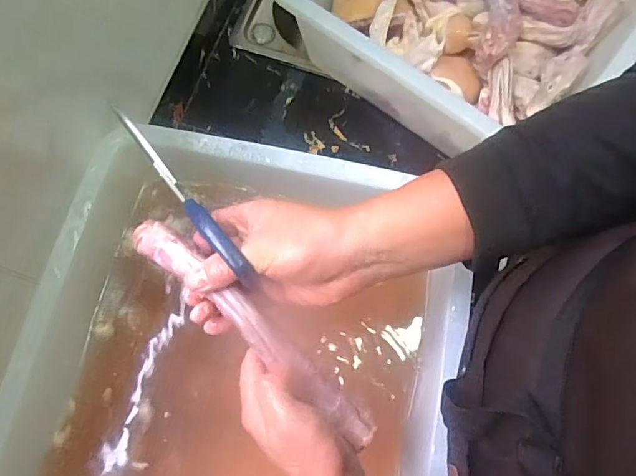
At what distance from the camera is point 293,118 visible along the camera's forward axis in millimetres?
666

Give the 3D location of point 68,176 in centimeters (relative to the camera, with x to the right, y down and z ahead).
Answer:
(-22.9, -5.7, 44.6)

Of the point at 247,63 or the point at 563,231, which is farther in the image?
the point at 247,63

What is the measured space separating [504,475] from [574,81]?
0.458 m

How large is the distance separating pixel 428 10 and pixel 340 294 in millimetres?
456

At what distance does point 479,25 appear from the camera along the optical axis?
1.971 feet

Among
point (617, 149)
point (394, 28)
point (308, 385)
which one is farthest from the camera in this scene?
point (394, 28)

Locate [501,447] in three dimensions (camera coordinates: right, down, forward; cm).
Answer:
(10.7, 12.2, 28.4)

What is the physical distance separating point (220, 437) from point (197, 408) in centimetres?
3.6

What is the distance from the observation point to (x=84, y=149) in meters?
0.456

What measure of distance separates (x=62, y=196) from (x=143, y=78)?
15.9 centimetres

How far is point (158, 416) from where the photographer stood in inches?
18.58

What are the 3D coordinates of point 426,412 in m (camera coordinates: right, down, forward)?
(0.101, 0.163, 0.453)

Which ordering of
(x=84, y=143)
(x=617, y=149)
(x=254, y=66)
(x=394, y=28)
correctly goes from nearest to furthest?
1. (x=617, y=149)
2. (x=84, y=143)
3. (x=394, y=28)
4. (x=254, y=66)

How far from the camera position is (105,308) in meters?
0.498

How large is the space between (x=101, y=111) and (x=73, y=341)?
8.92 inches

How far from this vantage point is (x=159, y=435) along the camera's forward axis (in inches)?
18.34

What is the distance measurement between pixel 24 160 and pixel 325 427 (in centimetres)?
31.3

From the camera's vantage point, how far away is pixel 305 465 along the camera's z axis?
0.318 meters

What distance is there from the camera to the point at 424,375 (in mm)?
475

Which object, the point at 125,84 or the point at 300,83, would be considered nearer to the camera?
the point at 125,84

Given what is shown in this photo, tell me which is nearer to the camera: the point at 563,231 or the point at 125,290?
the point at 563,231

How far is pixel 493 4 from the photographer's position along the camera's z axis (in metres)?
0.582
